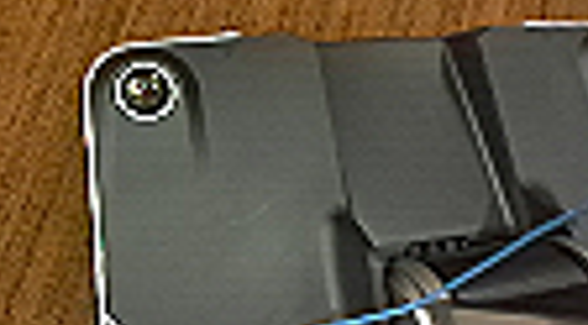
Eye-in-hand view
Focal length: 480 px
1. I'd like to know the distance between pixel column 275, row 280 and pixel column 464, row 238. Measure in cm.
21.3 centimeters
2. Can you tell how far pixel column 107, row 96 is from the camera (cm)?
43.4 centimeters
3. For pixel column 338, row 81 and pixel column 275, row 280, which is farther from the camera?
Pixel column 338, row 81
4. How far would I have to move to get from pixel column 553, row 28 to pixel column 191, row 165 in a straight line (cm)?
44.8 centimeters
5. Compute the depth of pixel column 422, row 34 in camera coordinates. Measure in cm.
83.7 centimeters
